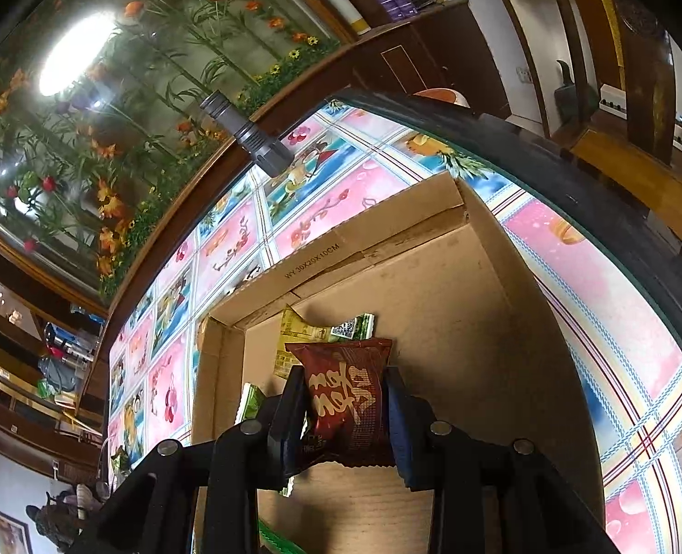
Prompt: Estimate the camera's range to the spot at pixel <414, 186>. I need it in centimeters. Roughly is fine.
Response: ~14 cm.

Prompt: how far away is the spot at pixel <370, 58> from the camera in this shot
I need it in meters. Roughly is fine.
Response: ~0.93 m.

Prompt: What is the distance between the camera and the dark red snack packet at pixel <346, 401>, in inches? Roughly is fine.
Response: ~4 in.

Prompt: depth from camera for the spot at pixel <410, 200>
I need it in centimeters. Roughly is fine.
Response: ~14 cm.

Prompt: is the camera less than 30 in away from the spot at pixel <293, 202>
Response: Yes.

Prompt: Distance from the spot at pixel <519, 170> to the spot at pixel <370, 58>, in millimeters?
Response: ~1168 mm.

